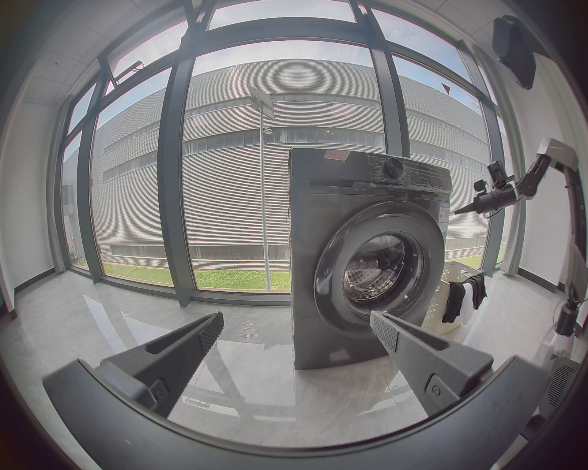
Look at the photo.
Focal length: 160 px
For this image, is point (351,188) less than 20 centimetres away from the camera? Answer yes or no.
No

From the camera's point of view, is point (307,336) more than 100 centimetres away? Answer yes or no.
No

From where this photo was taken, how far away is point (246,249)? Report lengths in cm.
Approximately 104.9 centimetres.

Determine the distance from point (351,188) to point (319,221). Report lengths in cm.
Looks like 12.3 centimetres.

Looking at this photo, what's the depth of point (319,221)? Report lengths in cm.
It's 41.9 centimetres away.

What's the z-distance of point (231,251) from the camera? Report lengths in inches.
Depth: 41.5 inches.

